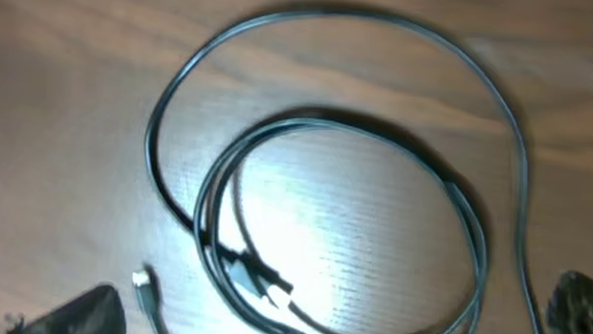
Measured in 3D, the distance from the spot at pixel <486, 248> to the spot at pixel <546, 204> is 39 millimetres.
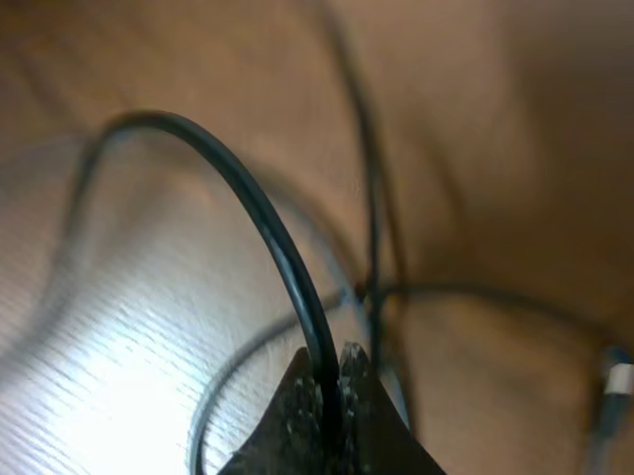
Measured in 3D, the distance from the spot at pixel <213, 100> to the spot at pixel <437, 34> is 95 millimetres.
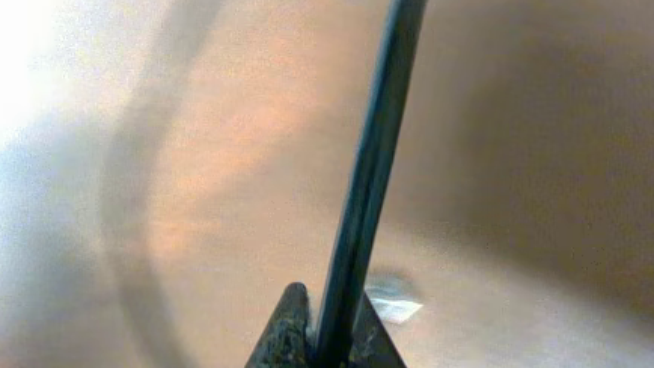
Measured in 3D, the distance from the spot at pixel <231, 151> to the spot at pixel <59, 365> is 184 millimetres.
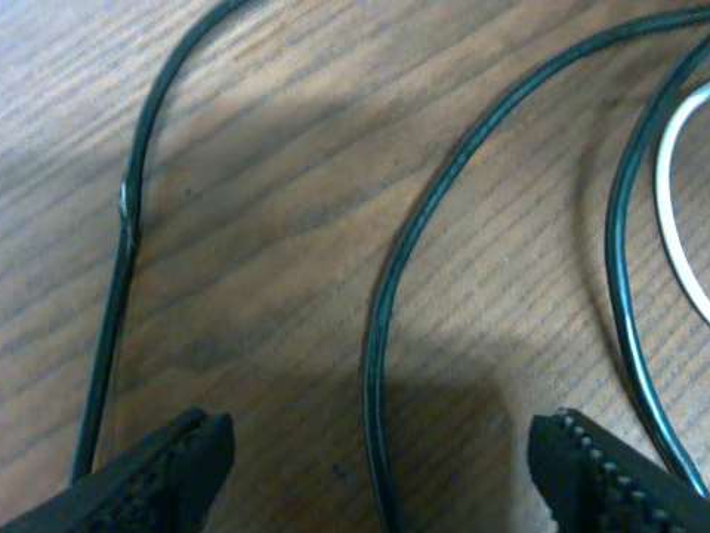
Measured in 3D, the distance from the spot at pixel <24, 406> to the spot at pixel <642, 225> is 168 millimetres.
